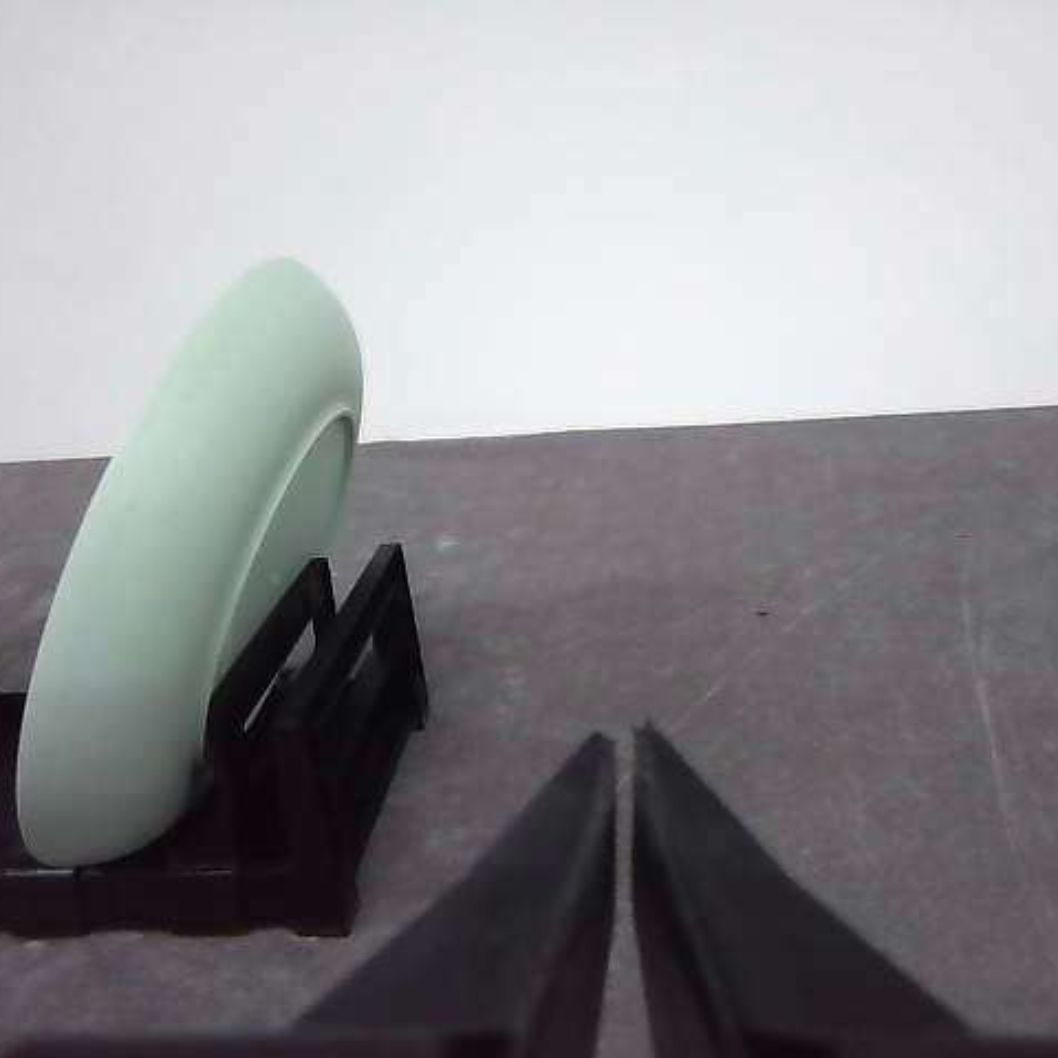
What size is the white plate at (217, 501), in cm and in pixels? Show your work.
Actual size ≈ 17.6 cm
Edges: (29, 850), (332, 295)
Size in pixels = √((332 − 29)² + (850 − 295)²) = 632 px
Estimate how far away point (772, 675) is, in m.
0.424
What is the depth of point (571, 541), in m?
0.564
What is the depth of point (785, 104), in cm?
65.6
